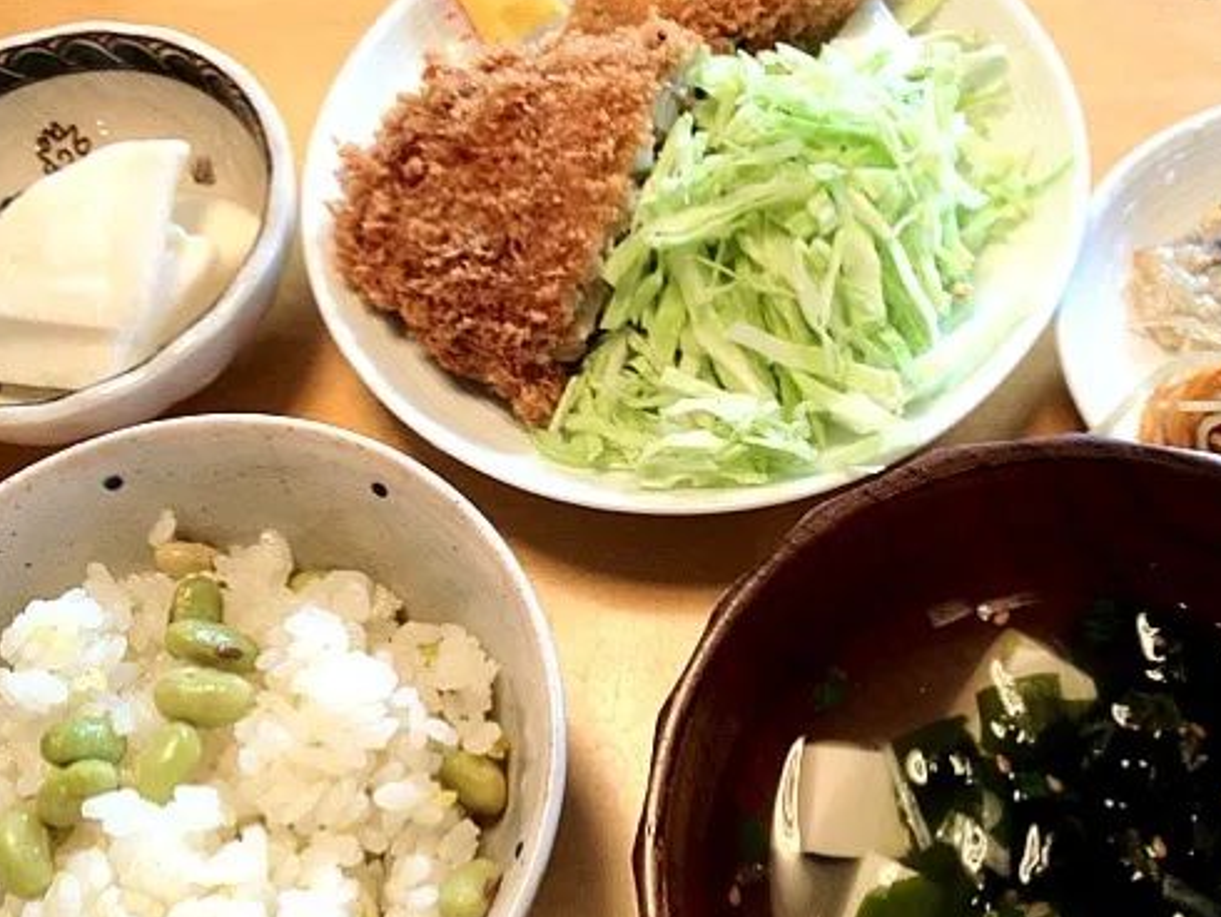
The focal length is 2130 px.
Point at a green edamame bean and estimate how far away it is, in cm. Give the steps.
Pixel: (203, 696)
Endpoints: (153, 693), (250, 698)
Apparent size = sqrt((250 - 153)^2 + (698 - 693)^2) = 97 px
True size ≈ 1.9 cm
Depth = focal length * true size / apparent size = 2130 * 1.9 / 97 = 41.7 cm
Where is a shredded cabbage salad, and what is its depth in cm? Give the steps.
Pixel: (801, 262)
Endpoints: (626, 467), (980, 48)
Apparent size = sqrt((980 - 626)^2 + (467 - 48)^2) = 549 px
True size ≈ 12.5 cm
Depth = focal length * true size / apparent size = 2130 * 12.5 / 549 = 48.5 cm
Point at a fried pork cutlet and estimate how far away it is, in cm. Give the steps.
Pixel: (504, 200)
Endpoints: (424, 345), (654, 21)
Apparent size = sqrt((654 - 424)^2 + (345 - 21)^2) = 397 px
True size ≈ 8.9 cm
Depth = focal length * true size / apparent size = 2130 * 8.9 / 397 = 47.8 cm
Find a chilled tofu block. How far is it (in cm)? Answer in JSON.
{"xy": [93, 270], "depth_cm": 47.7}
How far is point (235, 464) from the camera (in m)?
0.431
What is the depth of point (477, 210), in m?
0.479
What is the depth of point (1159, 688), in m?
0.419
